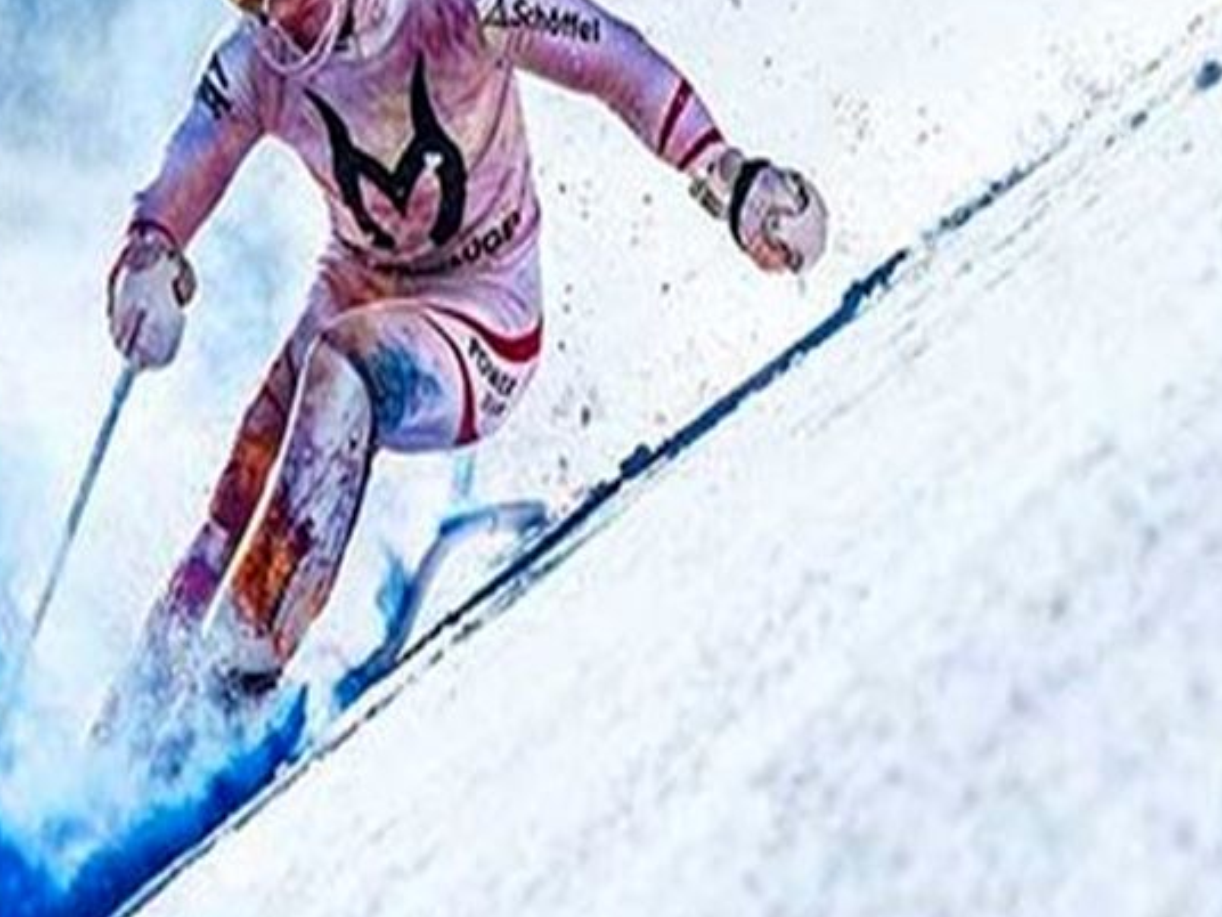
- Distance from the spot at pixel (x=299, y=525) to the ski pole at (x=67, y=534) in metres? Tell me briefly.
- About 0.35 meters.
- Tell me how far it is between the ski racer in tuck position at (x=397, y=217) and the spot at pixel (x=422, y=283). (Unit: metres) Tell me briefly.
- The distance is about 0.10 meters.
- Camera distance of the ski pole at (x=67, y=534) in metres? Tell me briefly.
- It's roughly 2.69 meters from the lens.
